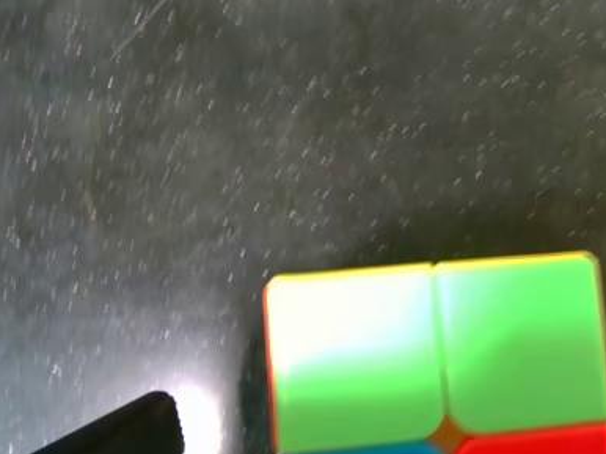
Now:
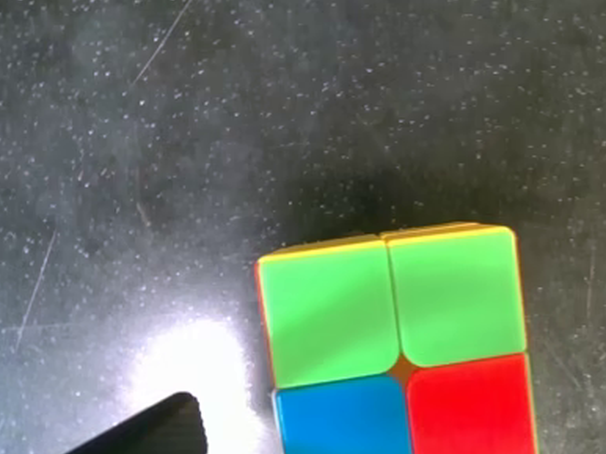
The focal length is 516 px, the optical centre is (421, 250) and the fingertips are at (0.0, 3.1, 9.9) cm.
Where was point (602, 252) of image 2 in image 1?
out of view
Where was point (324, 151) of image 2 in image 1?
[302, 152]
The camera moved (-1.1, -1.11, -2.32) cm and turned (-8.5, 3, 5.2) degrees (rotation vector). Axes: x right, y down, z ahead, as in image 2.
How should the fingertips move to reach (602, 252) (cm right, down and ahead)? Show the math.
In image 1: out of view, so can't triangulate
Depth by eye: about 14.8 cm
Right of the camera = (x - centre x) * depth / focal length = (602 - 421) * 14.8 / 516 = 5.2 cm
Down from the camera = (y - centre y) * depth / focal length = (252 - 250) * 14.8 / 516 = 0.1 cm
Offset = (right, down, depth) - fingertips = (5.2, 0.1, 14.8) - (0.0, 3.1, 9.9) = (5.2, -3.0, 4.9) cm
Would the fingertips close on that exact spot? no
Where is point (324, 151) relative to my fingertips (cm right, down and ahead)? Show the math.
In image 1: (302, 152)
Lens distortion: small
Without the rotation = (302, 152) rotated by (8.5, -3, -5.2) degrees = (255, 81)
Parallax in y = 81 - 151 = -70 px
Pixels from centre = 81 - 250 = -169 px
Depth = (focal length * move down - pixels from centre * move ahead) / parallax = (516 * (-1.11) - (-169) * (-2.32)) / (-70) = (-572.76 - 392.08) / (-70) = -964.84 / (-70) = 13.8 cm
Right of the camera = (x - centre x) * depth / focal length = (324 - 421) * 13.8 / 516 = -2.6 cm
Down from the camera = (y - centre y) * depth / focal length = (151 - 250) * 13.8 / 516 = -2.6 cm
Offset = (right, down, depth) - fingertips = (-2.6, -2.6, 13.8) - (0.0, 3.1, 9.9) = (-2.6, -5.7, 3.9) cm
Would the fingertips close on that exact spot? no
